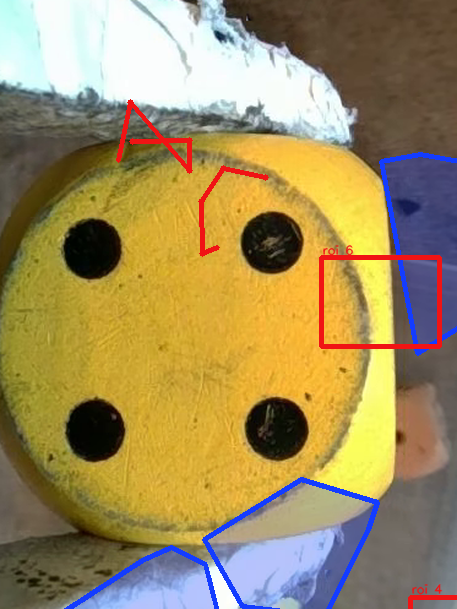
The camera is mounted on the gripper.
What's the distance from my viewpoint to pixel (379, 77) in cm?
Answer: The depth is 51.1 centimeters.
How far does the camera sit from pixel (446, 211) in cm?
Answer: 50.3 centimeters from the camera.
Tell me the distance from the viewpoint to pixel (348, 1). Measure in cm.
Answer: That's 51.4 centimeters.
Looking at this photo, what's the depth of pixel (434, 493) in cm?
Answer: The camera is 50.6 centimeters from pixel (434, 493).
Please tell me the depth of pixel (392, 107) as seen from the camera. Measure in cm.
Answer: 50.9 centimeters from the camera.
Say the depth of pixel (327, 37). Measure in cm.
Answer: Maybe 51.9 centimeters.
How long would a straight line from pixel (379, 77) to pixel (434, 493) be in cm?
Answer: Best guess: 27.1 centimeters.
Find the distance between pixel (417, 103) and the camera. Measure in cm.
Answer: 50.5 centimeters from the camera.
